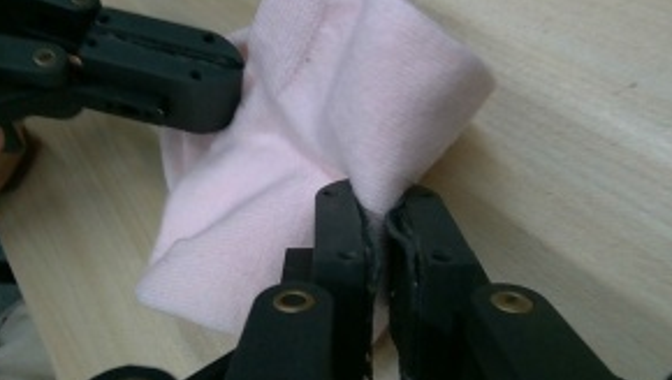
How far is the spot at pixel (619, 24) from where the picture was taken (cm)? Roughly is fine. -> Around 12 centimetres
Please estimate how far the spot at pixel (649, 8) lies from the spot at pixel (478, 133). [cm] Roughly is fine. -> Around 5 centimetres
which is nearer, the spot at pixel (325, 300) or the spot at pixel (478, 133) -> The spot at pixel (325, 300)
Which is the far one, the spot at pixel (448, 344) or the spot at pixel (645, 61)? -> The spot at pixel (645, 61)
Find the depth of the spot at pixel (536, 56). [cm] Roughly is fine. -> Around 13 centimetres
